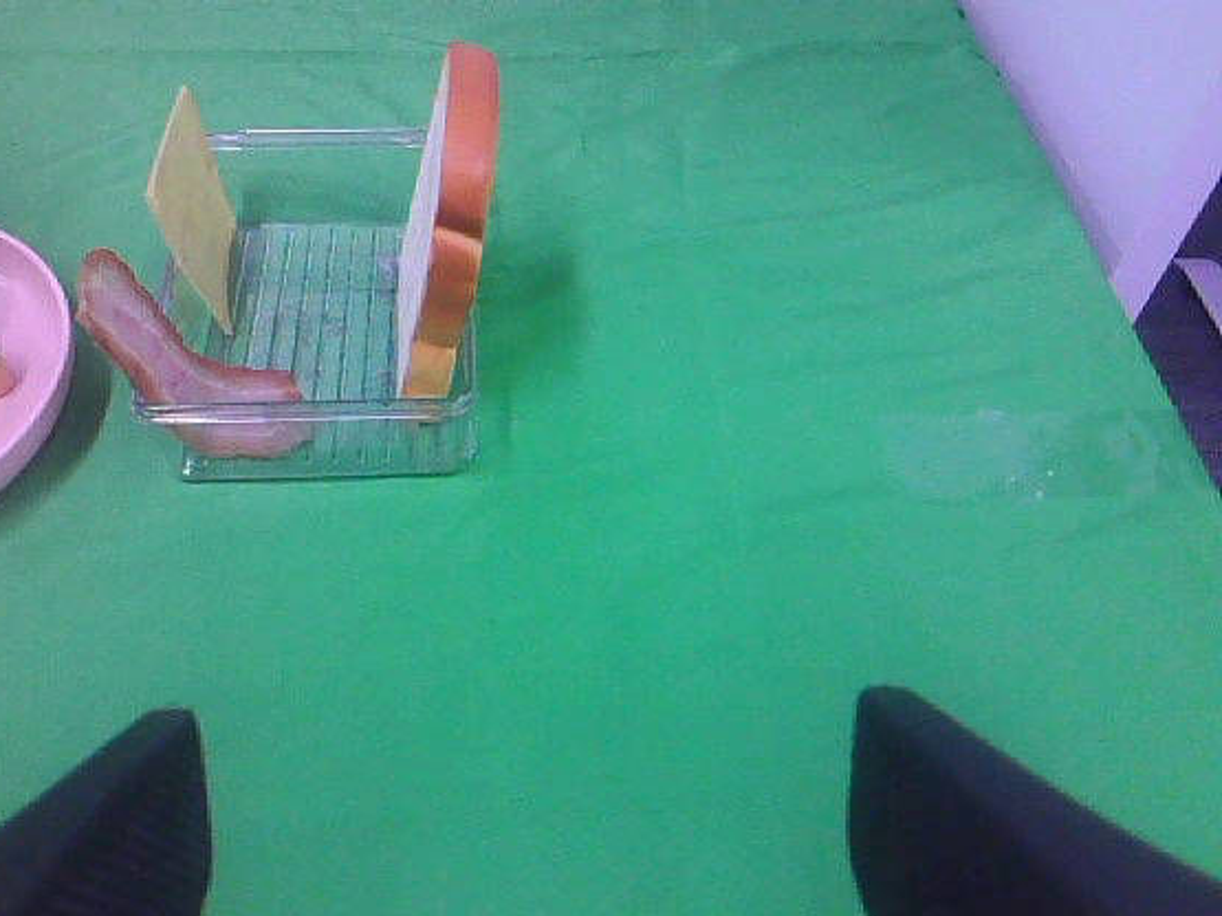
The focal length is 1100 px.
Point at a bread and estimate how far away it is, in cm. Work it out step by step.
Position in the image: (441, 252)
Edge pixels: (417, 395), (475, 47)
Apparent size = √((475 − 417)² + (395 − 47)²) = 353 px
Physical size ≈ 13.9 cm
Distance = focal length × physical size ÷ apparent size = 1100 × 13.9 ÷ 353 = 43.3 cm
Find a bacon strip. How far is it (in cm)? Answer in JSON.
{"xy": [117, 313], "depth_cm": 41.8}
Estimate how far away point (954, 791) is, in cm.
9.6
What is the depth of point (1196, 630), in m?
0.42
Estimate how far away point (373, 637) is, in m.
0.41
